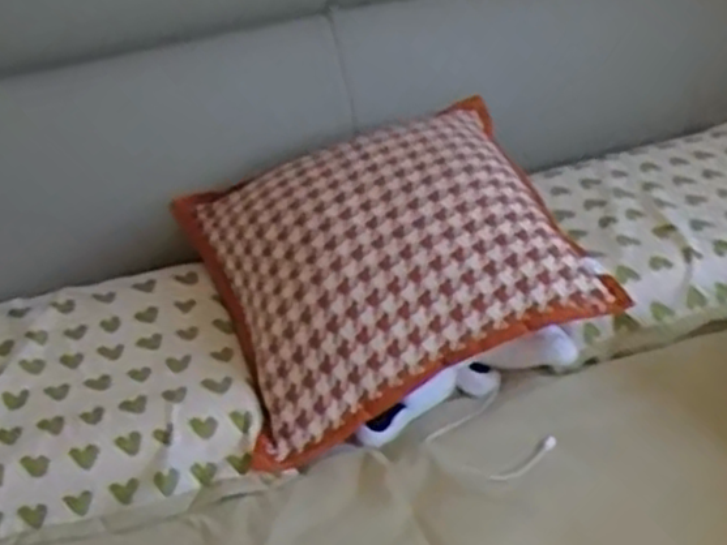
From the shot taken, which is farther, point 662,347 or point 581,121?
point 581,121

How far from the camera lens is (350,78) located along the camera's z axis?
1.375m

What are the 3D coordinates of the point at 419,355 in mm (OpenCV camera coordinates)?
(60, 89, 1017)

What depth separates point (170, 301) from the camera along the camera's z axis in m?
1.162

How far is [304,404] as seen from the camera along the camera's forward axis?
1028mm

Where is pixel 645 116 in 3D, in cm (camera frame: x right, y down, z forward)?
(49.6, -27.4, 167.5)

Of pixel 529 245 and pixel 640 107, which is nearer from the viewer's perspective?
pixel 529 245

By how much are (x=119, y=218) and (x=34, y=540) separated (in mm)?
535

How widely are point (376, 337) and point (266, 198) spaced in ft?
0.849

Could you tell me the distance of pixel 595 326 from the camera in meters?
1.107

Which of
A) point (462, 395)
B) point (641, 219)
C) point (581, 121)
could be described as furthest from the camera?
point (581, 121)

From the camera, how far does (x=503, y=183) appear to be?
1136 mm

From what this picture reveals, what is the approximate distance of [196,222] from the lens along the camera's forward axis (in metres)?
1.225

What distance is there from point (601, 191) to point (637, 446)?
43.3cm

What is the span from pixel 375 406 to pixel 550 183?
484mm

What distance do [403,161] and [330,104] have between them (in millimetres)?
273

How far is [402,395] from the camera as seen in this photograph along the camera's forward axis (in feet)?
3.377

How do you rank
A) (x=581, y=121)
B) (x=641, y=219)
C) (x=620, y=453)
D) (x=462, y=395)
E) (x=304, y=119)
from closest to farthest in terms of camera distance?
(x=620, y=453), (x=462, y=395), (x=641, y=219), (x=304, y=119), (x=581, y=121)

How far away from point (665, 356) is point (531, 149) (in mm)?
610

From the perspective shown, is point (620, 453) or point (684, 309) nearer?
point (620, 453)

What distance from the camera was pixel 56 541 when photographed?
0.977 metres

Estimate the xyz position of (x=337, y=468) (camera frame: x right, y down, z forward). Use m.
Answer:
(-0.028, 0.213, 1.028)

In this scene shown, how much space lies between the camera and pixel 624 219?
49.23 inches
